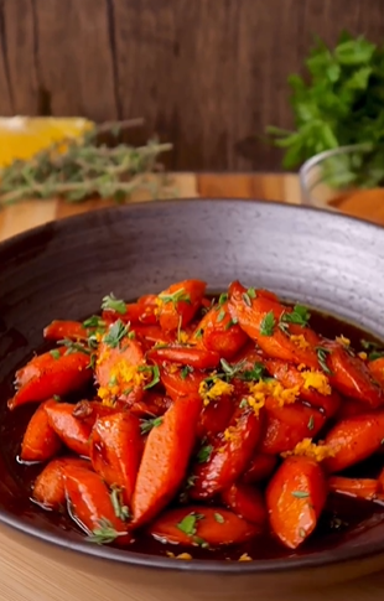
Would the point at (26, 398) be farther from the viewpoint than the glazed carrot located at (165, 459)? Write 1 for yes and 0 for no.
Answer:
1
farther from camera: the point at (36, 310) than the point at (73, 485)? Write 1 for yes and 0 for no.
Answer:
1
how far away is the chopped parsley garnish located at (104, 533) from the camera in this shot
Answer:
Somewhere near 508 millimetres.
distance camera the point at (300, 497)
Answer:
515 millimetres, roughly.
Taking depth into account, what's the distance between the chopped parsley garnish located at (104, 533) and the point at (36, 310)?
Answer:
Approximately 195 millimetres.
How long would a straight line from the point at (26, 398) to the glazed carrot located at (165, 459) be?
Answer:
About 107 millimetres apart.
